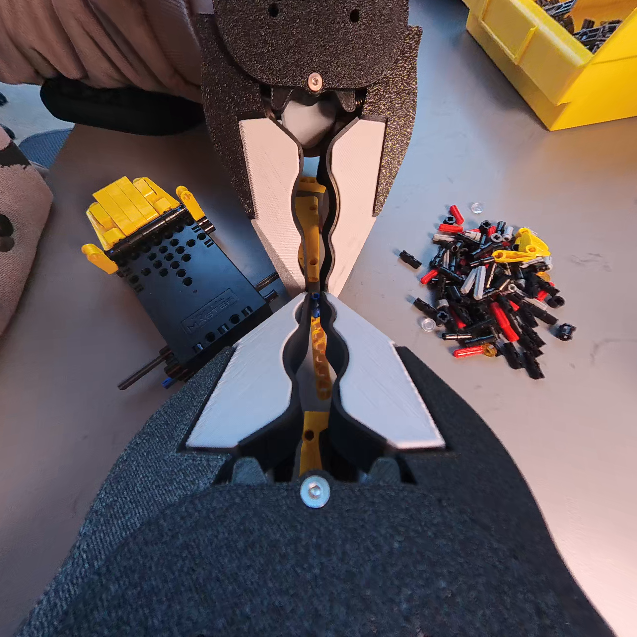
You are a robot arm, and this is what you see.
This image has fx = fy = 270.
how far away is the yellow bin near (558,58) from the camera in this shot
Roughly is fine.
19 centimeters
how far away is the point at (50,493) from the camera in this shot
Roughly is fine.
14 centimeters
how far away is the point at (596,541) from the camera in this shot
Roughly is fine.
12 centimeters
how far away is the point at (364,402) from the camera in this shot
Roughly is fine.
7 centimeters
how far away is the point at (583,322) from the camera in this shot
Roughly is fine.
16 centimeters
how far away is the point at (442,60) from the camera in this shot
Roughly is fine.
28 centimeters
